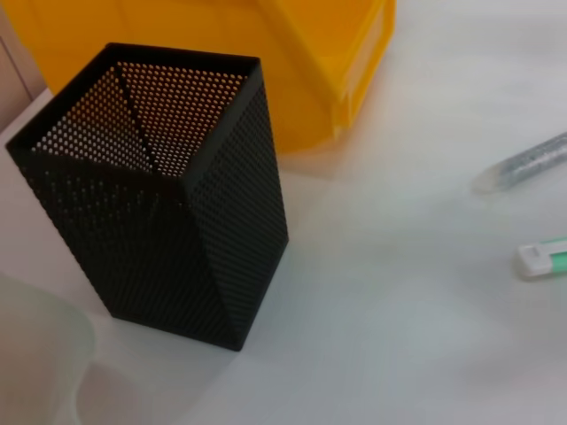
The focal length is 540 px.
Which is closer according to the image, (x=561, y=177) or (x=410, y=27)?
(x=561, y=177)

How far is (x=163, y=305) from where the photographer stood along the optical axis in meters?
0.239

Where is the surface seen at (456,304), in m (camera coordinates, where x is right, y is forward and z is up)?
(0.083, 0.252, -0.041)

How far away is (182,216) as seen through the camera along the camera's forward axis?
184 mm

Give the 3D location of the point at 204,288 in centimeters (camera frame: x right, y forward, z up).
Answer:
(-2.9, 21.4, -2.9)

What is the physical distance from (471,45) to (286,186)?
0.618 feet

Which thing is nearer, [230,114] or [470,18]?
[230,114]

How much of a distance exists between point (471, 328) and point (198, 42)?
0.196m

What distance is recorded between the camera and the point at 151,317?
25.2 cm

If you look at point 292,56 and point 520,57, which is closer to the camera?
point 292,56

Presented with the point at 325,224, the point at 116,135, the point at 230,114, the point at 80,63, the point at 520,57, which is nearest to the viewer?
the point at 230,114

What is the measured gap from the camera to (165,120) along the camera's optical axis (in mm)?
253

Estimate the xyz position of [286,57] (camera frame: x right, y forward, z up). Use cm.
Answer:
(0.5, 27.0, 7.9)

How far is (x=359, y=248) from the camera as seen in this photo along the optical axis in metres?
0.281

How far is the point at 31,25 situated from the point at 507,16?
13.29 inches

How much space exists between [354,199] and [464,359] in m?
0.107

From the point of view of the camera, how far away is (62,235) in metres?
0.222

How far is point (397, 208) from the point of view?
0.297 m

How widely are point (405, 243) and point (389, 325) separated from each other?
0.163 feet

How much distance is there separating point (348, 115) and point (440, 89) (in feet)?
0.346

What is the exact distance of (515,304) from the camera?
24.9cm

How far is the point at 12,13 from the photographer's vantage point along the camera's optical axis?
319 mm

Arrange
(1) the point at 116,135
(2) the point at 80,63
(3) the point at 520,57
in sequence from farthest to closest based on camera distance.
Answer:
(3) the point at 520,57 > (2) the point at 80,63 > (1) the point at 116,135
